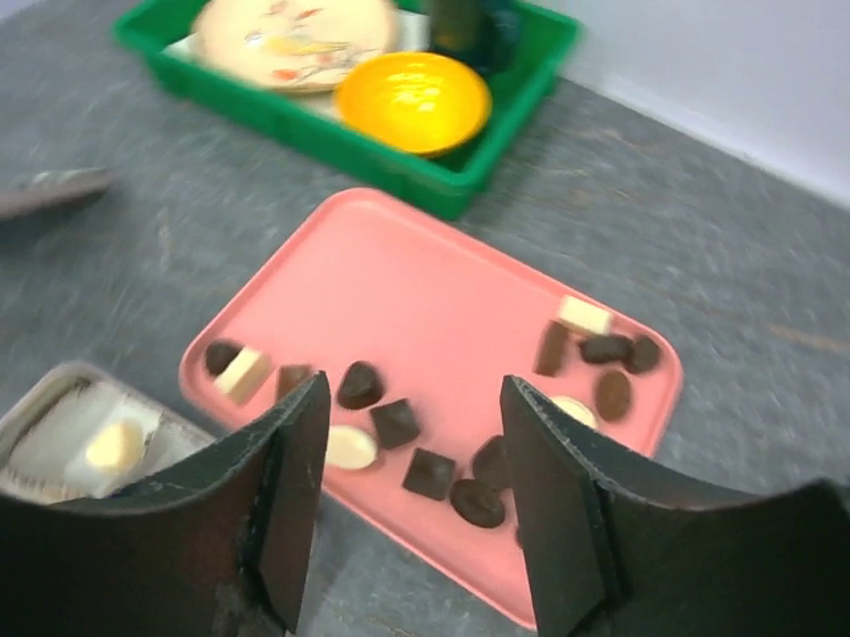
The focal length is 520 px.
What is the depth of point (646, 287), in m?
0.414
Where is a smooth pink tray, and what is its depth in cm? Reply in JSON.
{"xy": [379, 284], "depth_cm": 40.4}
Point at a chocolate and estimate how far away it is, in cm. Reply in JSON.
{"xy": [429, 478], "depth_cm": 32.0}
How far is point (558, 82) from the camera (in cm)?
53.4
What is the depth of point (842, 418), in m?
0.364
